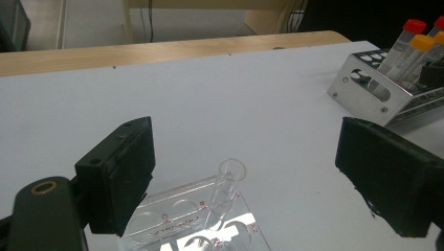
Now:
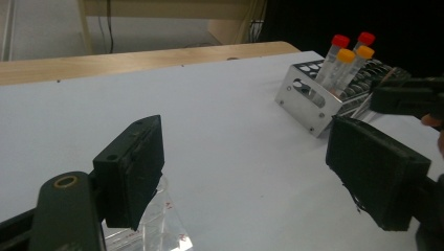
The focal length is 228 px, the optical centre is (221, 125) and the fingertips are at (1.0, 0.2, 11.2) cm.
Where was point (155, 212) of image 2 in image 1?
[223, 199]
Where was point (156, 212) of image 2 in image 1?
[225, 199]
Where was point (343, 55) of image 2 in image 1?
[420, 42]
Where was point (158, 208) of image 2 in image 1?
[226, 195]
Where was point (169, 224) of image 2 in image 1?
[237, 212]
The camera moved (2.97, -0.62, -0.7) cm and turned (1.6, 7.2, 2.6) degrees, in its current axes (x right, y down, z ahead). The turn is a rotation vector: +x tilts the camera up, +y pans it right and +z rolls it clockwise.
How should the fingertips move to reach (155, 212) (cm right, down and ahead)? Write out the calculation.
Same point in image 1: (223, 199)
Lens distortion: small
Without the rotation = (223, 199) rotated by (-1.6, -7.2, -2.6) degrees = (198, 207)
Shift in x = 198 - 155 = 43 px
Pixels from centre = 198 - 221 = -23 px
Depth = (focal length * move right - pixels from centre * move ahead) / shift = (228 * 2.97 - (-23) * (-0.7)) / 43 = (677.16 - 16.1) / 43 = 661.06 / 43 = 15.4 cm
Right of the camera = (x - centre x) * depth / focal length = (155 - 221) * 15.4 / 228 = -4.5 cm
Down from the camera = (y - centre y) * depth / focal length = (212 - 125) * 15.4 / 228 = 5.9 cm
From the fingertips = (right, down, depth) - fingertips = (-4.5, 5.9, 15.4) - (1.0, 0.2, 11.2) = (-5.5, 5.7, 4.2) cm
Between the fingers? no
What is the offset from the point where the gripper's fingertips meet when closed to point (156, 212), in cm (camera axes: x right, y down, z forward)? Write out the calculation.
Same point in image 1: (225, 199)
Lens distortion: small
Without the rotation = (225, 199) rotated by (-1.6, -7.2, -2.6) degrees = (200, 207)
Shift in x = 200 - 156 = 44 px
Pixels from centre = 200 - 221 = -21 px
Depth = (focal length * move right - pixels from centre * move ahead) / shift = (228 * 2.97 - (-21) * (-0.7)) / 44 = (677.16 - 14.7) / 44 = 662.46 / 44 = 15.1 cm
Right of the camera = (x - centre x) * depth / focal length = (156 - 221) * 15.1 / 228 = -4.3 cm
Down from the camera = (y - centre y) * depth / focal length = (212 - 125) * 15.1 / 228 = 5.8 cm
From the fingertips = (right, down, depth) - fingertips = (-4.3, 5.8, 15.1) - (1.0, 0.2, 11.2) = (-5.3, 5.6, 3.9) cm
Between the fingers? no
